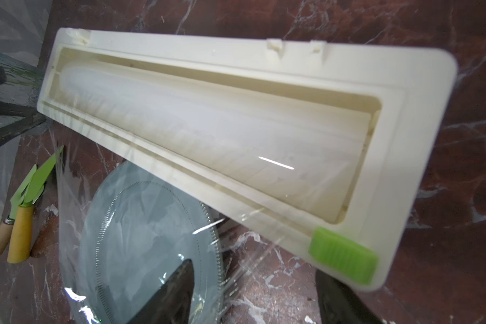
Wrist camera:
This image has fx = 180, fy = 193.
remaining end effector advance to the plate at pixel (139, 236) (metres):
0.09
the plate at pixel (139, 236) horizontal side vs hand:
left
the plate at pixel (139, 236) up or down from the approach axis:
down
